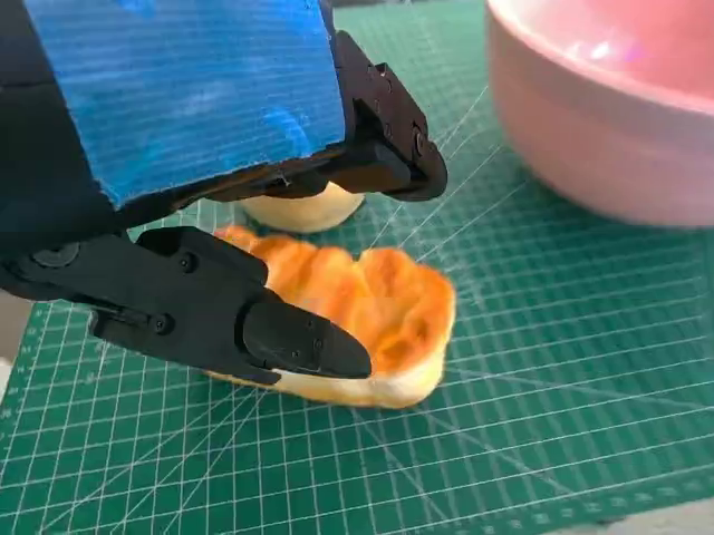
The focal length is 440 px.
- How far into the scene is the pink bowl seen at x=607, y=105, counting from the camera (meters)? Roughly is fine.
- 0.16 m
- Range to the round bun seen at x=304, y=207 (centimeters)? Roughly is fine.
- 22 cm
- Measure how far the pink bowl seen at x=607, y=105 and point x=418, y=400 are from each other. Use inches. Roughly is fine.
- 5 in
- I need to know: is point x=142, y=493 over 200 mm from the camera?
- No
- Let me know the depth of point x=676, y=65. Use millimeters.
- 275 mm
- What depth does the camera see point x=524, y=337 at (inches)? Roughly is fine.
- 8 in
